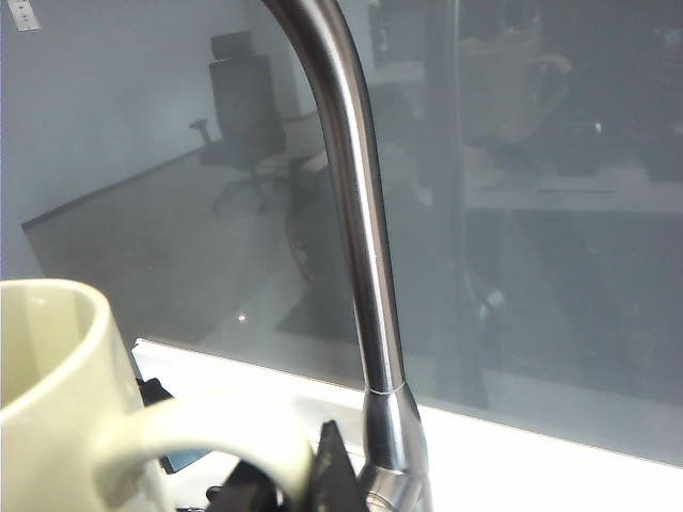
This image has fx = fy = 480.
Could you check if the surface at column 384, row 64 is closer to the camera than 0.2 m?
No

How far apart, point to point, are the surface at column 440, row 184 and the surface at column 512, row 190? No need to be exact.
Around 0.04 m

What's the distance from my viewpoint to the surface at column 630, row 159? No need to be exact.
Around 0.25 m

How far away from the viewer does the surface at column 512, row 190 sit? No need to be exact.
Around 0.28 m

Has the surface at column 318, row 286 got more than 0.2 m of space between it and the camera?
Yes

